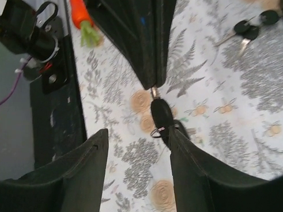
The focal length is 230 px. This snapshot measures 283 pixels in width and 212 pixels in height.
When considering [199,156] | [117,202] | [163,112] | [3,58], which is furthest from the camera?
[3,58]

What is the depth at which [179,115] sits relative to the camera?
33.2cm

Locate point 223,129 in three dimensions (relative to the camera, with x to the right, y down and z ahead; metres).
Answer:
(0.109, 0.031, 0.298)

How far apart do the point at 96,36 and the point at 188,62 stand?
198 mm

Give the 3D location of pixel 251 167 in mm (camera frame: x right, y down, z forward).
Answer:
(132, 74, 271)

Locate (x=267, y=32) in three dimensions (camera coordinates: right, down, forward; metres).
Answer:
(0.175, -0.102, 0.311)

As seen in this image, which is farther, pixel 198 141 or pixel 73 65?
pixel 73 65

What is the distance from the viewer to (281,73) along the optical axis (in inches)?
11.29

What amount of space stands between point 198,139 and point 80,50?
0.309m

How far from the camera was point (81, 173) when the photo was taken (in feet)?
0.269

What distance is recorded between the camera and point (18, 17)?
0.396 meters

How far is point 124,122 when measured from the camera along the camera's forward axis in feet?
1.218

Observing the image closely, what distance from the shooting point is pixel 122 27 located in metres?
0.158

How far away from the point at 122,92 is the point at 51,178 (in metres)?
0.327

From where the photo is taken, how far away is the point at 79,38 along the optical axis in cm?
48.7

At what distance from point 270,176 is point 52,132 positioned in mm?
367

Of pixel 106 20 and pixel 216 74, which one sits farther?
pixel 216 74

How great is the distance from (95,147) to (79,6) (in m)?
0.440

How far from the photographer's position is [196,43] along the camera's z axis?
355mm

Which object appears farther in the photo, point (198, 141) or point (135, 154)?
point (135, 154)

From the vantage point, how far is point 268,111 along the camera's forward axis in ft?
0.923

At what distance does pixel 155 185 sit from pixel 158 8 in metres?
0.247

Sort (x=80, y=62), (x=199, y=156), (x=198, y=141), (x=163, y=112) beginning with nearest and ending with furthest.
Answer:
(x=199, y=156) → (x=163, y=112) → (x=198, y=141) → (x=80, y=62)
